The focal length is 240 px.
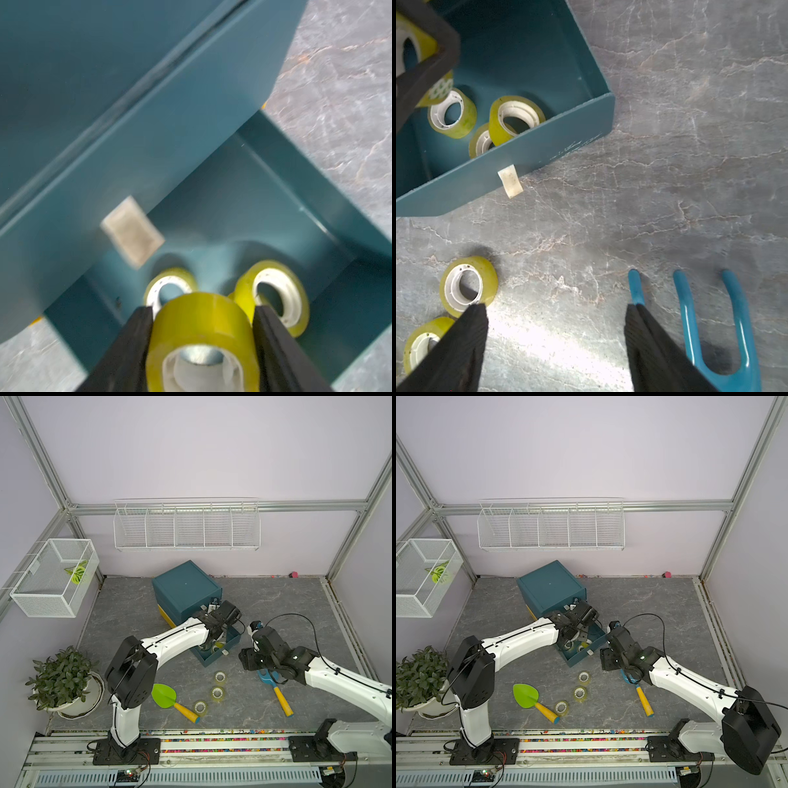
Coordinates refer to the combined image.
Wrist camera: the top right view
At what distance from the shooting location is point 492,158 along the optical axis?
0.507 feet

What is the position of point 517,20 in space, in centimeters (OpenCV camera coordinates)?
(-7.7, -16.9, 23.0)

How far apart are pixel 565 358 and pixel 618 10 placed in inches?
11.48

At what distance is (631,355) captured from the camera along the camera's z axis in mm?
98

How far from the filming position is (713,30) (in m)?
0.222

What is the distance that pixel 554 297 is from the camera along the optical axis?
7.93 inches

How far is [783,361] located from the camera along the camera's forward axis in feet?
0.630

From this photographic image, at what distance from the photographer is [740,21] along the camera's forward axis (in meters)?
0.222

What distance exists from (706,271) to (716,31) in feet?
0.617

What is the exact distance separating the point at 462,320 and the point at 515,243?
0.133 meters

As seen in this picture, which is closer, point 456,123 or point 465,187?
point 465,187

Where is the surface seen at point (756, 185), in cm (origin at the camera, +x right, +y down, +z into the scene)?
(12.2, -0.8, 20.6)

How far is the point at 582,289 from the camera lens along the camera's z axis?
0.661 feet

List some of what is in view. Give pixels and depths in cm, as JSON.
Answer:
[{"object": "drawer", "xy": [452, 115], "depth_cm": 22.1}, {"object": "blue toy rake", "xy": [745, 342], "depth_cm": 17.3}]

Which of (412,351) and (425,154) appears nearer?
(412,351)

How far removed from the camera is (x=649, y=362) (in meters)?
0.081

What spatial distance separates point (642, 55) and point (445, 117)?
19.9 cm

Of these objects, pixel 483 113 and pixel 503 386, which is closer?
pixel 503 386
